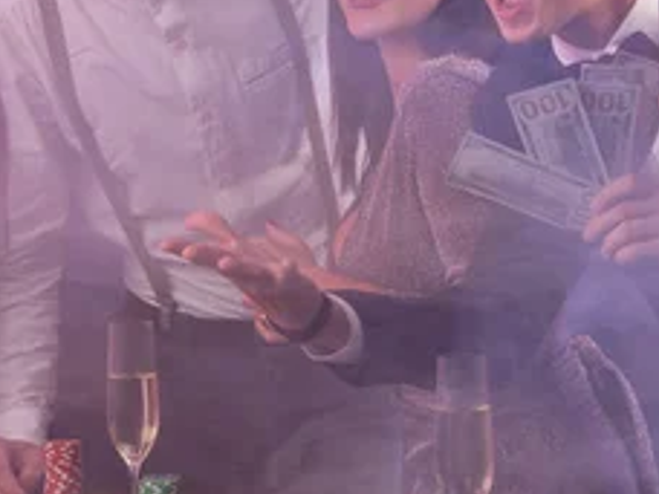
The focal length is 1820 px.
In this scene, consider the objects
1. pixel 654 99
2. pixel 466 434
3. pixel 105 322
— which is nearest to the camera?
pixel 466 434

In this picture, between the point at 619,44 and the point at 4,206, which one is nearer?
the point at 619,44

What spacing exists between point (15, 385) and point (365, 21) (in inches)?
40.5

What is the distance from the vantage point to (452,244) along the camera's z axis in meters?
3.21

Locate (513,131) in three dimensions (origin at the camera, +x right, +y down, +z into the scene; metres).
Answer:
(0.32, -0.20, 3.13)

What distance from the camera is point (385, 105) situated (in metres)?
3.29

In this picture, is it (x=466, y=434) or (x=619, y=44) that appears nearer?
(x=466, y=434)

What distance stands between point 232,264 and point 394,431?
1.62ft

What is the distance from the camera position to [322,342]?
3.33 m

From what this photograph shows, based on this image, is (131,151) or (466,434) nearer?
(466,434)

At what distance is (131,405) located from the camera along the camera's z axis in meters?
2.48

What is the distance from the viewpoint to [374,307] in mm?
3268

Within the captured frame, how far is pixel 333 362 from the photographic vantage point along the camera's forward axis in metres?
3.34

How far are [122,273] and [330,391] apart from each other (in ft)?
1.64

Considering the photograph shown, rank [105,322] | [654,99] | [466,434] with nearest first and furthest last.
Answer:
[466,434] → [654,99] → [105,322]

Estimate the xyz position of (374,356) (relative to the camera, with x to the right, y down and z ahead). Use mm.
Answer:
(81, 198, 3297)

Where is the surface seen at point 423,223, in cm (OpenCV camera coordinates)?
(17, -4, 325)

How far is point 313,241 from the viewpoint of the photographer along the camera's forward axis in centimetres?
339

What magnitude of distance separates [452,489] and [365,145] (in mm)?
1358

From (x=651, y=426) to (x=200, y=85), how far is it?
1097 mm

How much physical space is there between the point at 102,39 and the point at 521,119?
0.89 meters

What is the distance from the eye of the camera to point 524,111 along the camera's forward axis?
3108mm

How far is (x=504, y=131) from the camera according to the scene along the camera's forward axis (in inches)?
124
